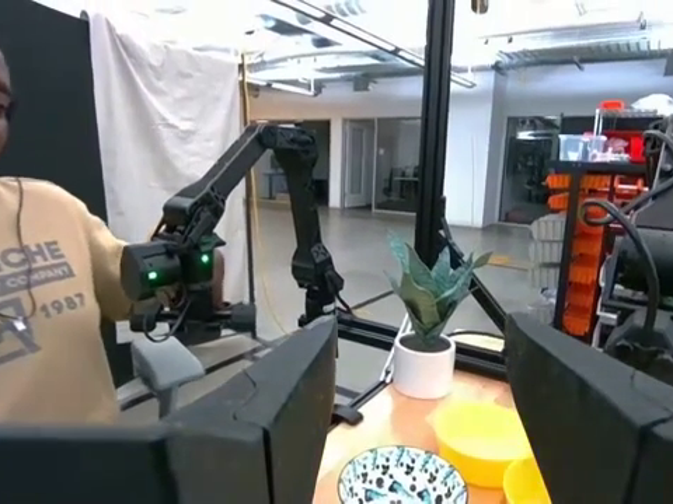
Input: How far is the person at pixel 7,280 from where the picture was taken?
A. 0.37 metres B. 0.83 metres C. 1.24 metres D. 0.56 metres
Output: D
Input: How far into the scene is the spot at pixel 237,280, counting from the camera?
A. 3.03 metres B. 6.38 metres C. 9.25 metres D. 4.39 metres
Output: A
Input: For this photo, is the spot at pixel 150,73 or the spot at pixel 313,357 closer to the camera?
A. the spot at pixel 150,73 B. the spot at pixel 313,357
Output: B
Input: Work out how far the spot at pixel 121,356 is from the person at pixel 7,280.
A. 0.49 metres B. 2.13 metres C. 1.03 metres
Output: B
